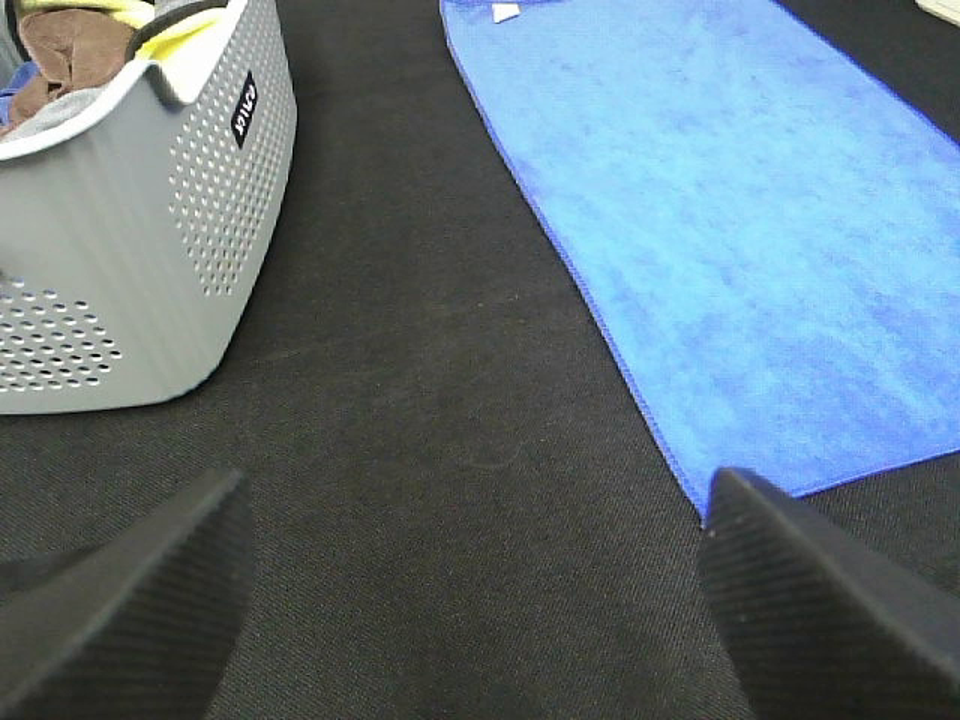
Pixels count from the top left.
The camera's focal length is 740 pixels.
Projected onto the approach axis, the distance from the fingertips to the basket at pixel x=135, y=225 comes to 0.243 metres.
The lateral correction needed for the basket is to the left.
